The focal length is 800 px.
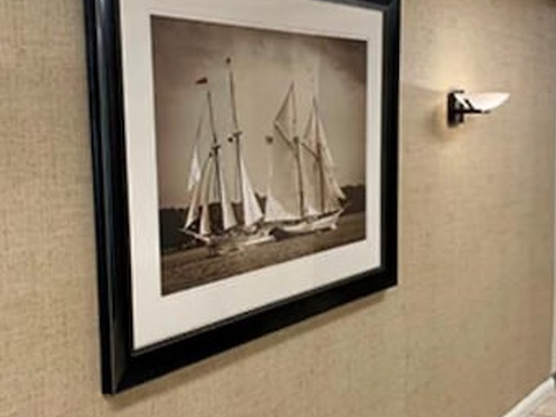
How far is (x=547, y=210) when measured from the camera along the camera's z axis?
14.2 feet

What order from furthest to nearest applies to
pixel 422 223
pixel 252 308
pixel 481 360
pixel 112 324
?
1. pixel 481 360
2. pixel 422 223
3. pixel 252 308
4. pixel 112 324

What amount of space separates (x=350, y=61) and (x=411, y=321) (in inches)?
42.6

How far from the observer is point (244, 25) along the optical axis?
84.5 inches

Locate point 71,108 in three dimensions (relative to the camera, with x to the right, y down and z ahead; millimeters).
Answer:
(-445, -214, 1713)

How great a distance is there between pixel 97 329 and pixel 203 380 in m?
0.42

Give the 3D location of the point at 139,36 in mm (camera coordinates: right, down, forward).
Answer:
(-318, -393, 1839)

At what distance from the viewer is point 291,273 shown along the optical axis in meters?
2.39

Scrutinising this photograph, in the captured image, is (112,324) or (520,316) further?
(520,316)

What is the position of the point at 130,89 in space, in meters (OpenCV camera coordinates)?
(-0.34, -0.27, 1.81)

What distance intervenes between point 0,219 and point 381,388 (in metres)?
1.76

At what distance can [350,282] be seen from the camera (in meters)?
2.65

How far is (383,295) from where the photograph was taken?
290 centimetres

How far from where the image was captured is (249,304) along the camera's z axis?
7.28 feet

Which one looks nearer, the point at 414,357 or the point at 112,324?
the point at 112,324

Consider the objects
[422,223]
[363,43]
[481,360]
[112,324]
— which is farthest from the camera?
[481,360]

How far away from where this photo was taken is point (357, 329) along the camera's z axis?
9.06ft

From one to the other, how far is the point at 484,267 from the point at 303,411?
4.90ft

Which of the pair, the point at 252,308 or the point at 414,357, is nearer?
the point at 252,308

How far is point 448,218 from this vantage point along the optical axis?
10.9 ft

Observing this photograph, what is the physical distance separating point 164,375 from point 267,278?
466 mm

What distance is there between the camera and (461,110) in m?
3.26

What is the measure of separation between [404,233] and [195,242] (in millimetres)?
1194
